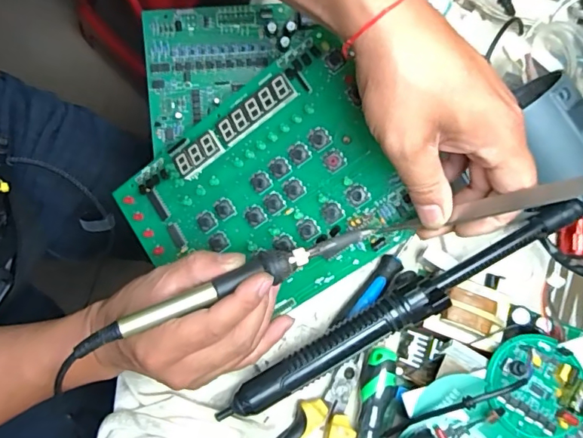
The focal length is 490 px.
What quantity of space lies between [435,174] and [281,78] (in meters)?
0.136

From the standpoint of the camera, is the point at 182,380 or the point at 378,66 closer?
the point at 378,66

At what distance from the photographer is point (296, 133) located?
361mm

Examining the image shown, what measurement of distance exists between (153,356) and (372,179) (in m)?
0.189

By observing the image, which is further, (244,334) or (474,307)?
(474,307)

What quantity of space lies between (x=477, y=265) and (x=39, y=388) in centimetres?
33.7

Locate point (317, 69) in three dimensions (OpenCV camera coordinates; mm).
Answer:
(18, -108, 354)

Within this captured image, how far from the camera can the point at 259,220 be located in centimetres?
36.9

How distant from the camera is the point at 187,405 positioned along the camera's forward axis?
0.364 metres

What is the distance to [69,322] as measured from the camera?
35.5 centimetres

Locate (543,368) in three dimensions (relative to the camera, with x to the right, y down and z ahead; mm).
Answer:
(178, 106, 362)

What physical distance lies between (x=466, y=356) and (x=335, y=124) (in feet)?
0.637

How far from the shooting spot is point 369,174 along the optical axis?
1.149ft

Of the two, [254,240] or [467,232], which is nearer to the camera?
[467,232]

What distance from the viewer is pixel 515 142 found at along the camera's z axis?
25.9cm

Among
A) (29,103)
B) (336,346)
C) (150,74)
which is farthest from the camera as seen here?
(29,103)

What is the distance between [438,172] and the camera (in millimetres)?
287

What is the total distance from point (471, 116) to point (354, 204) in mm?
116

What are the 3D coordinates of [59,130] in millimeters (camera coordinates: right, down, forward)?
(-261, -100, 532)

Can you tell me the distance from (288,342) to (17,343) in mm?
205

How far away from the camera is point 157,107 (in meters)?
0.401

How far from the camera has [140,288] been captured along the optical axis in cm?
33.3

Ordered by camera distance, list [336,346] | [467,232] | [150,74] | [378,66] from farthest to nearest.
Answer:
[150,74], [336,346], [467,232], [378,66]
